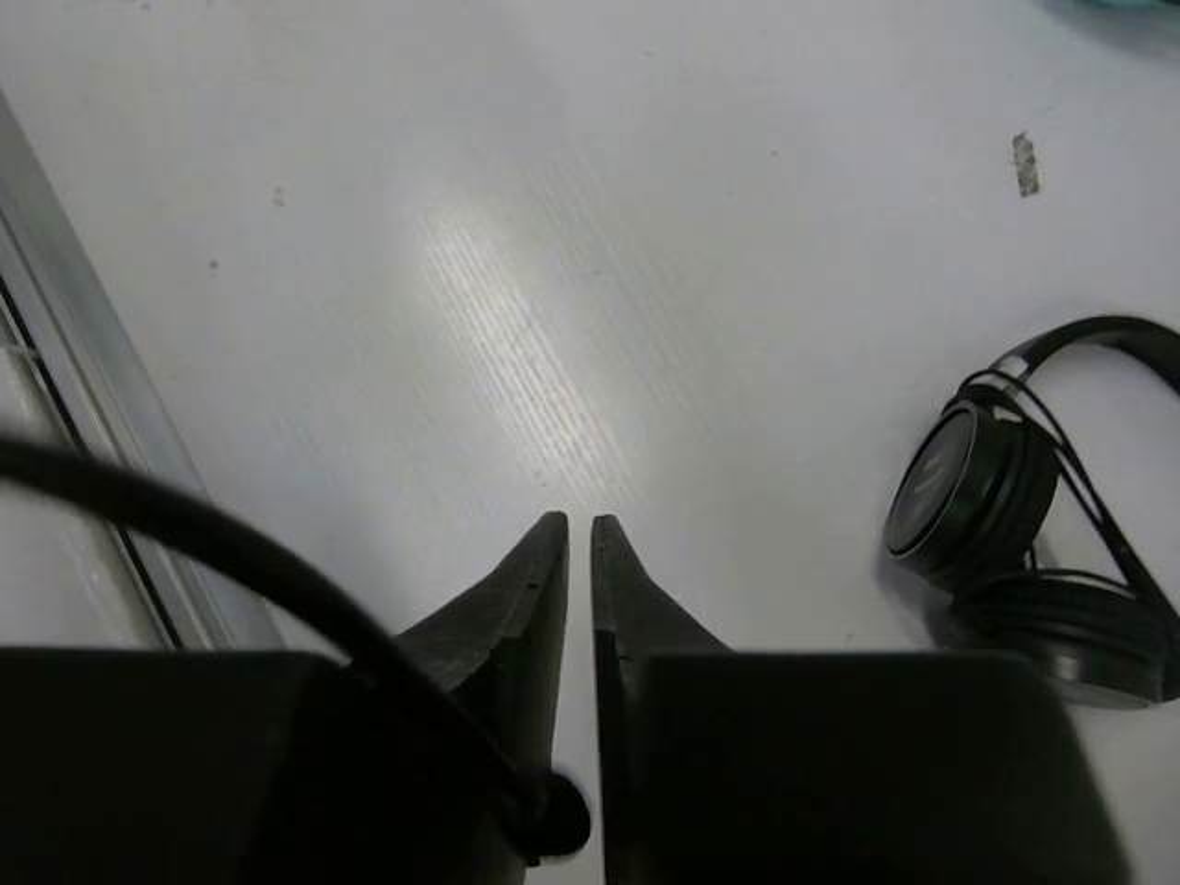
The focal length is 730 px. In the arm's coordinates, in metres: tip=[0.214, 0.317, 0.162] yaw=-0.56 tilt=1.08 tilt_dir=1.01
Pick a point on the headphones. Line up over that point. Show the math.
Headphones: pixel (968, 511)
Spot straight below the gripper: (588, 559)
Error right in the picture ≈ 0.127 m
Error up in the picture ≈ 0.014 m
Picture right, in the arm's axes = (cos(yaw), sin(yaw)) = (cos(-0.56), sin(-0.56)) = (0.847, -0.531)
Picture up, in the arm's axes = (-sin(yaw), cos(yaw)) = (0.531, 0.847)
Move = error right × picture right + error up × picture up = 0.127 × (0.847, -0.531) + 0.014 × (0.531, 0.847) = (0.115, -0.056) m
Goal = tip + move = (0.214, 0.317) + (0.115, -0.056) = (0.329, 0.261) m
Length of the move = √(0.115² + (-0.056)²) = 0.128 m
Already lined up (within 0.02 m)? 0.128 ≥ 0.02, so no
